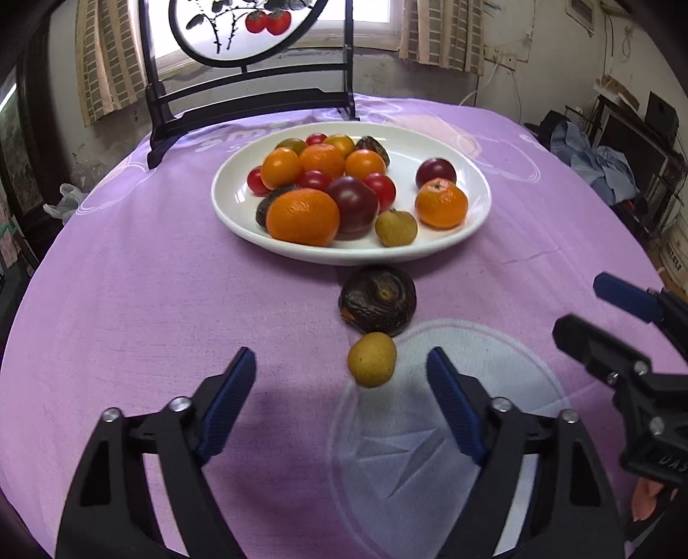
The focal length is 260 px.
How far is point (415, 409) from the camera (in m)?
0.124
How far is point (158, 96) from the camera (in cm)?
28.7
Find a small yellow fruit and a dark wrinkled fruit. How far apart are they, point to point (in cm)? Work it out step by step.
Small yellow fruit: pixel (371, 359), depth ~ 12.3 cm
Dark wrinkled fruit: pixel (377, 305), depth ~ 14.0 cm
Difference across the image ~ 2.5 cm
Depth difference = 14.0 - 12.3 = 1.7 cm
Distance = sqrt(difference across the image**2 + depth difference**2) = sqrt(2.5**2 + 1.7**2) = 3.0 cm
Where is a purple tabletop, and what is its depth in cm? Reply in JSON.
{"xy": [151, 310], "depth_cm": 15.7}
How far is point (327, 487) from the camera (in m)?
0.099
